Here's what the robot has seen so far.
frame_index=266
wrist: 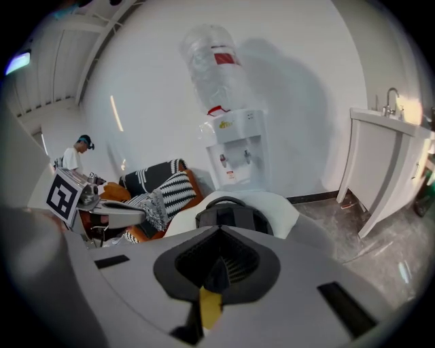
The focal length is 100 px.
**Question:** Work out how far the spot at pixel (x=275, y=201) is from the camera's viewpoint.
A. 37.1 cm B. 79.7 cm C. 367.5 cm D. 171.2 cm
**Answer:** A

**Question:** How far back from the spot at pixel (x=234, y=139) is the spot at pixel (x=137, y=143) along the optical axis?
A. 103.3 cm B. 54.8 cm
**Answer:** B

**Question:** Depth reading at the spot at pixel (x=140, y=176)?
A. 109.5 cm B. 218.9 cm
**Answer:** A

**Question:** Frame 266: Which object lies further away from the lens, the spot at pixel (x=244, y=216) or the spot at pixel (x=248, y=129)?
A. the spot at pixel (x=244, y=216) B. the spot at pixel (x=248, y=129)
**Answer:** B

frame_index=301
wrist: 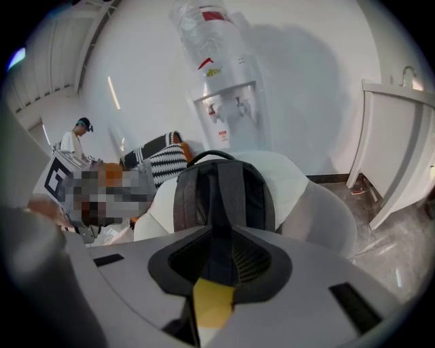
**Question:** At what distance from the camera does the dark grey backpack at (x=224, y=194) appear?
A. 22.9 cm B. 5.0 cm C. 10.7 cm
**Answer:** A

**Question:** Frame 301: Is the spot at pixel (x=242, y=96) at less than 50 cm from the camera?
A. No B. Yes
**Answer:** B

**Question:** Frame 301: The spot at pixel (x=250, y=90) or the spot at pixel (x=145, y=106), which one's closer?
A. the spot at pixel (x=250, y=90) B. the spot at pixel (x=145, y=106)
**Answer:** A

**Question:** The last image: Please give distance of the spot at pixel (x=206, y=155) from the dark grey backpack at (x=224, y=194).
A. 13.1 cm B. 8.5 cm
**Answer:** A

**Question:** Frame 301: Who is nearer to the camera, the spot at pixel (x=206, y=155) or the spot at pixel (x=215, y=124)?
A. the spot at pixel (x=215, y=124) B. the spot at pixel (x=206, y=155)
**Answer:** B

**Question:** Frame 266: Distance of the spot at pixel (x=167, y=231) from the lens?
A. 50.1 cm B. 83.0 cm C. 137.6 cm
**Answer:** A

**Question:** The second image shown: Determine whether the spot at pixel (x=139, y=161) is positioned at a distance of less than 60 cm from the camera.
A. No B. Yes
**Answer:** A

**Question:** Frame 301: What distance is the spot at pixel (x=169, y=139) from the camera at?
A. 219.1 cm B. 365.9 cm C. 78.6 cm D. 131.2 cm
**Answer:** C

